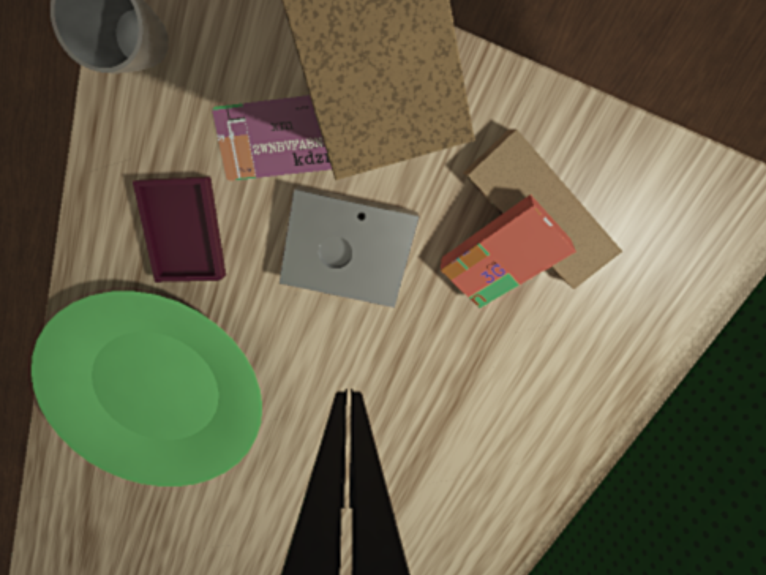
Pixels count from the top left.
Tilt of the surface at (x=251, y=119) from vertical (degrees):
90 degrees
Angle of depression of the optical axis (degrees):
67 degrees
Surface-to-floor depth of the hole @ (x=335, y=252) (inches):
0.3 inches
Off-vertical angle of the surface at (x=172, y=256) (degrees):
90 degrees
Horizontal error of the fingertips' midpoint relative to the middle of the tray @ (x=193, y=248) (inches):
5.7 inches
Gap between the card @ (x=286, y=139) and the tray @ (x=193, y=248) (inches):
0.5 inches
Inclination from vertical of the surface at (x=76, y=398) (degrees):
71 degrees
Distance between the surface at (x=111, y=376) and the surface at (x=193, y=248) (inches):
6.2 inches
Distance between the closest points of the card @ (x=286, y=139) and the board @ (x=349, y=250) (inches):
0.4 inches
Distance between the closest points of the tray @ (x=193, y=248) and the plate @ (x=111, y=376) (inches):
0.4 inches
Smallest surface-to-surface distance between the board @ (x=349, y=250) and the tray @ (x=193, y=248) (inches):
1.9 inches
